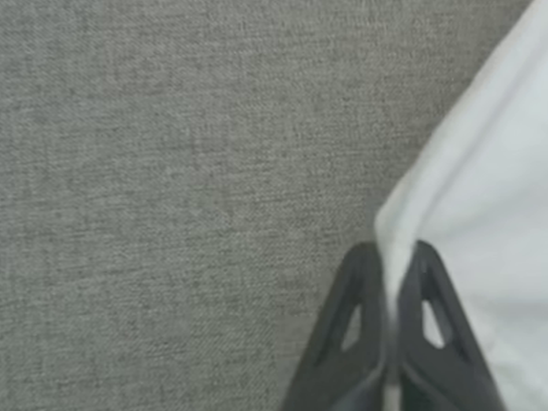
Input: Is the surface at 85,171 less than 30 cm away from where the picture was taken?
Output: yes
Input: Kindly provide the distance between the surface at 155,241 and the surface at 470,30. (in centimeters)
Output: 10 cm
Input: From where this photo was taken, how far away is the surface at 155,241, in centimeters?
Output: 17 cm
